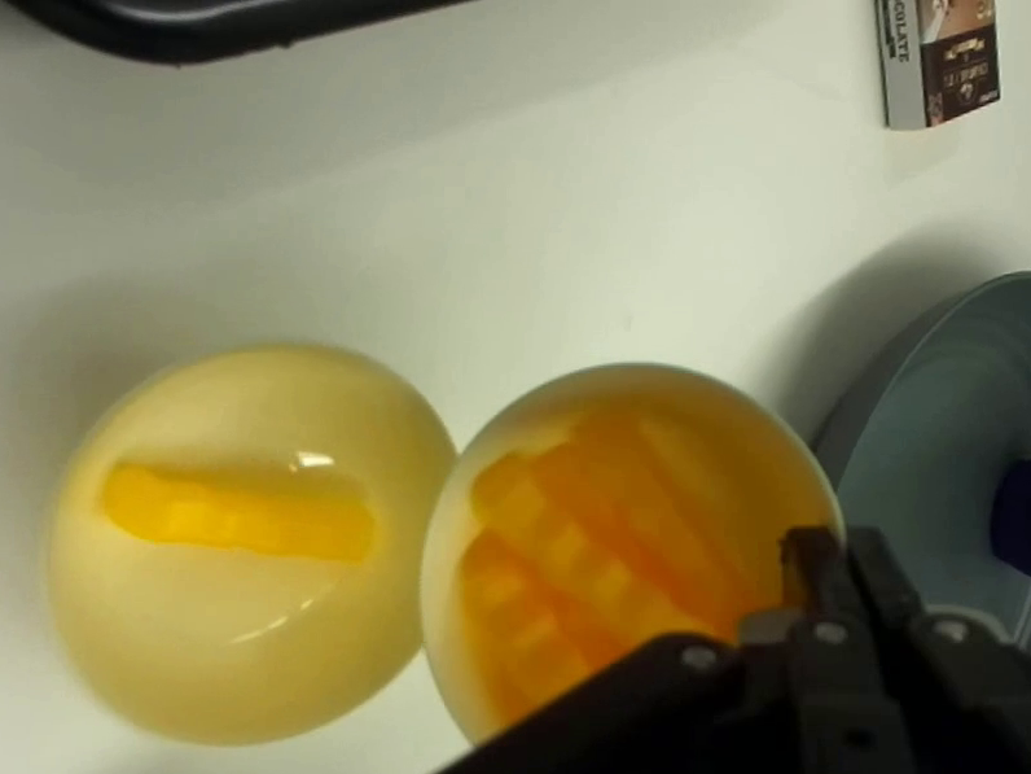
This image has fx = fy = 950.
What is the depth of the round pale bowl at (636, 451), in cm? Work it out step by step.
True size ≈ 7.3 cm
Opposite edges: (421, 600), (803, 446)
Apparent size = √((803 − 421)² + (600 − 446)²) = 412 px
Depth = focal length × true size ÷ apparent size = 950 × 7.3 ÷ 412 = 16.8 cm
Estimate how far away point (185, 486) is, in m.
0.18
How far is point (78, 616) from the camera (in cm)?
16.7
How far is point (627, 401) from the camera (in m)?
0.17
